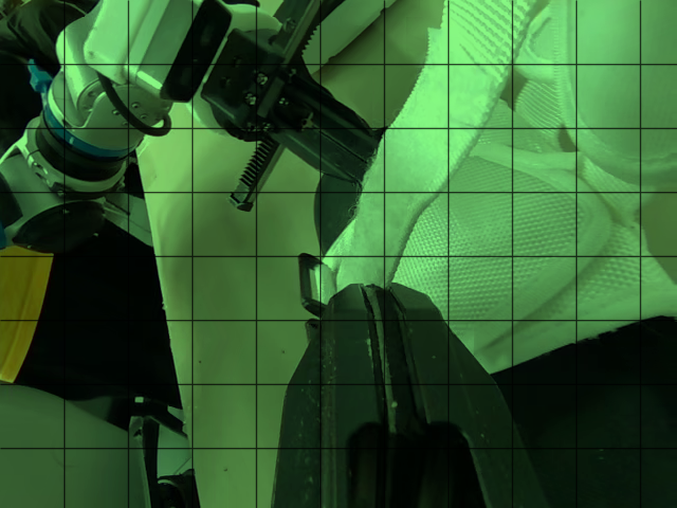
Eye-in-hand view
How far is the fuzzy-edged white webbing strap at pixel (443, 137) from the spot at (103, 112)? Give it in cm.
24.0 centimetres
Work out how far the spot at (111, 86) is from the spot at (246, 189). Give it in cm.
10.1 centimetres
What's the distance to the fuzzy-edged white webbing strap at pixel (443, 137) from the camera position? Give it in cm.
7.8 centimetres
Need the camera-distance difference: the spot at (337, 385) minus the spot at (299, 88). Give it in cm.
-12.0 centimetres
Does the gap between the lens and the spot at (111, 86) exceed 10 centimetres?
yep
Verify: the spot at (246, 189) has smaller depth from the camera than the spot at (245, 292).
yep
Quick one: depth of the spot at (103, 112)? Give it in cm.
24.5 centimetres
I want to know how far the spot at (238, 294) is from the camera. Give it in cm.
28.0 centimetres
